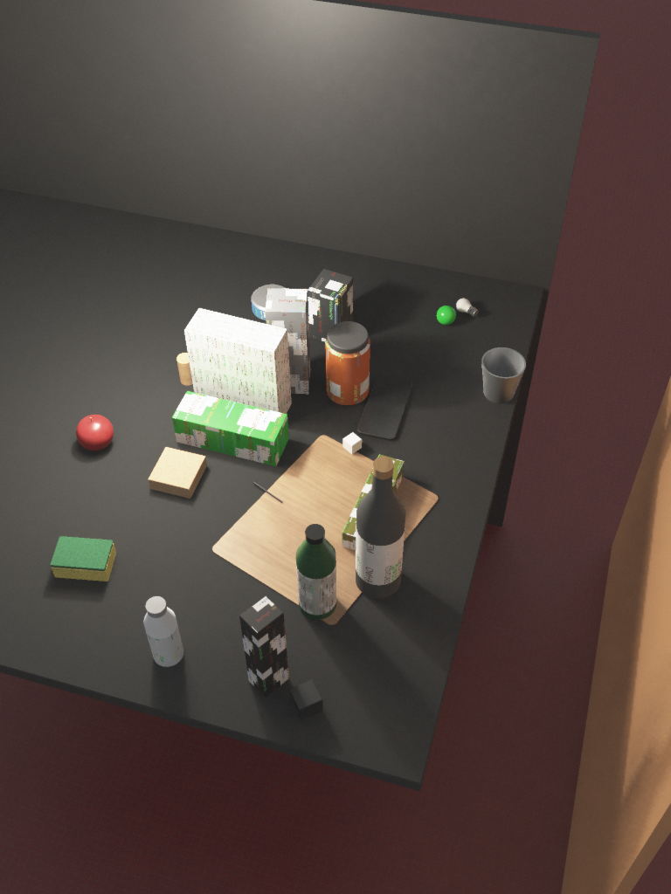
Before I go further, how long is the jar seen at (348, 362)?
0.16 meters
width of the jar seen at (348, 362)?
0.08 meters
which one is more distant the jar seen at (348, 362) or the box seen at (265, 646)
The jar
